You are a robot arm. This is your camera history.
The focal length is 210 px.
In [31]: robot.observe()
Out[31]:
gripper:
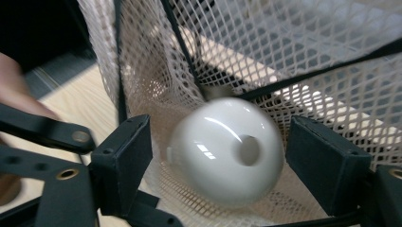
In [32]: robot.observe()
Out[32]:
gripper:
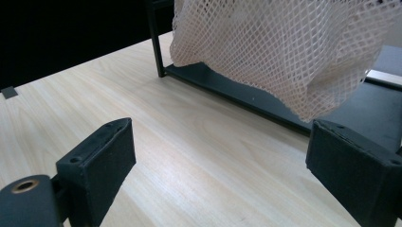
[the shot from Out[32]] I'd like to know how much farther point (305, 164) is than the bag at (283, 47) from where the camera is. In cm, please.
Roughly 4.7 centimeters farther from the camera.

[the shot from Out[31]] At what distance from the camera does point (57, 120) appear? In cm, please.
Point (57, 120) sits about 9.3 centimeters away.

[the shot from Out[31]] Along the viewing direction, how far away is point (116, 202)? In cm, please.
Maybe 7.0 centimeters.

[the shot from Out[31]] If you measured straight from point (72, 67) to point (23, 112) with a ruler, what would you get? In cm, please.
125.1 centimeters

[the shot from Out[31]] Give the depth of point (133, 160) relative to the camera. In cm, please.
It's roughly 8.3 centimeters from the lens.

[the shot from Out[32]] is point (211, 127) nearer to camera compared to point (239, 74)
No.

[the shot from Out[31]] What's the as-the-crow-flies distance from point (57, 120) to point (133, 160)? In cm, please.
Looks like 4.2 centimeters.

